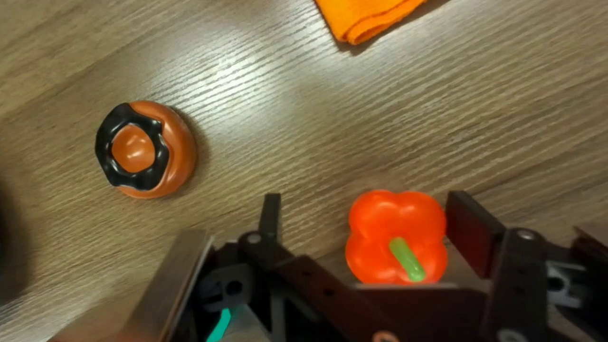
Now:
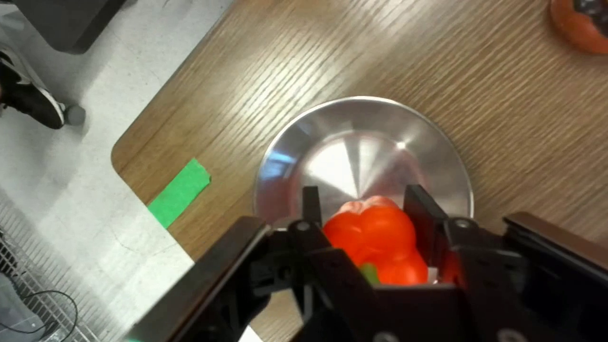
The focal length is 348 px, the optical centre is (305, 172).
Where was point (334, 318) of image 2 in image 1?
on the gripper
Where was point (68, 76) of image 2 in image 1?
out of view
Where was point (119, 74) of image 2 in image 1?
out of view
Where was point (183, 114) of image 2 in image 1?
out of view
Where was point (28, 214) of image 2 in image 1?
out of view
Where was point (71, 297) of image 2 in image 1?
out of view
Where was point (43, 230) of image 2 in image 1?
out of view
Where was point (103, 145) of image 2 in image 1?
out of view
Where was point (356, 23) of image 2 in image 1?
out of view
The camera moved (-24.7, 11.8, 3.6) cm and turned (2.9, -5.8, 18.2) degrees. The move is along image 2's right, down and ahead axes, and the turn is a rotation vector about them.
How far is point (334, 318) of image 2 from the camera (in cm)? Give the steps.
In image 1: it moves with the camera, so can't triangulate
Depth ≈ 8.4 cm
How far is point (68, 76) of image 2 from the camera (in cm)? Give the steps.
In image 1: out of view, so can't triangulate
Depth ≈ 114.3 cm
